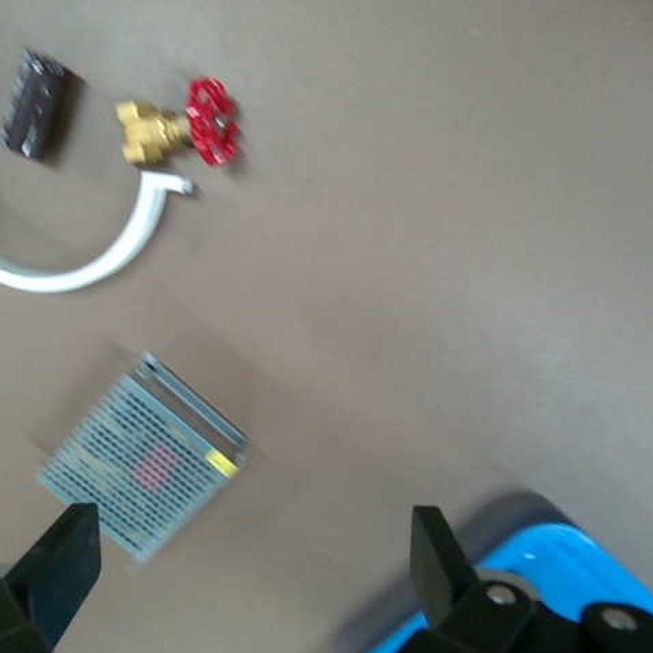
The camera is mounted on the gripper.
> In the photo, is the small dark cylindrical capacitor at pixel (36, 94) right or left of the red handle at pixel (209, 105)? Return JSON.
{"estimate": "left"}
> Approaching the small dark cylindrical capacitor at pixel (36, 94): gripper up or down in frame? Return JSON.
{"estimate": "up"}
